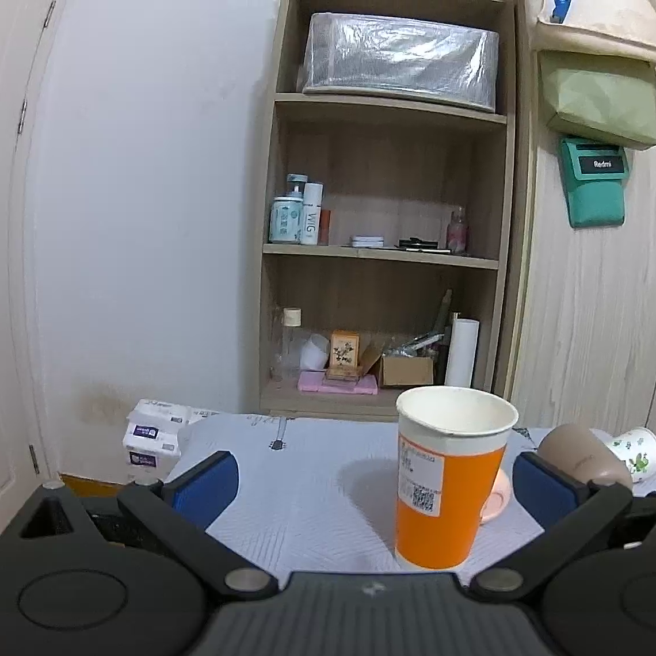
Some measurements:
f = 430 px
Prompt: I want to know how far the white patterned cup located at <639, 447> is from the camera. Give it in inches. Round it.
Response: 16 in

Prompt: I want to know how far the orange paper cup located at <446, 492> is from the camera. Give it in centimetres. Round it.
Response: 26 cm

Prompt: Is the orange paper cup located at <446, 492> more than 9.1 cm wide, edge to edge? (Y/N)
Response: N

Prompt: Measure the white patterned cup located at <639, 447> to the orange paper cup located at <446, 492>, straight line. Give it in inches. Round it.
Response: 12 in

